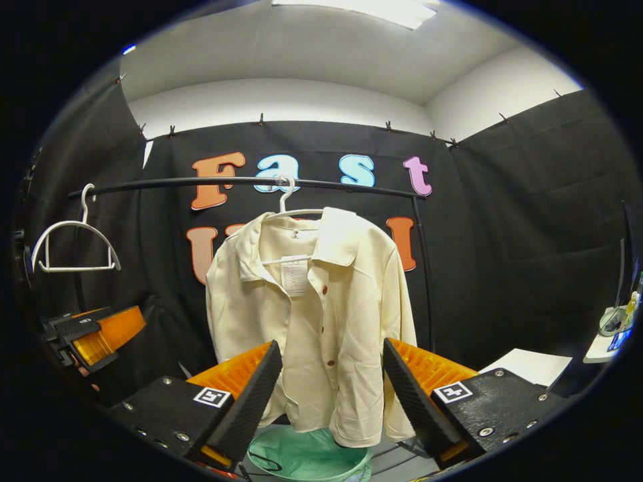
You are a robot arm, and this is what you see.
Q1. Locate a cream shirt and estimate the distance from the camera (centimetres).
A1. (315, 314), 41 cm

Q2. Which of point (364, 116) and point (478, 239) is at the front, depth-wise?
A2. Point (478, 239).

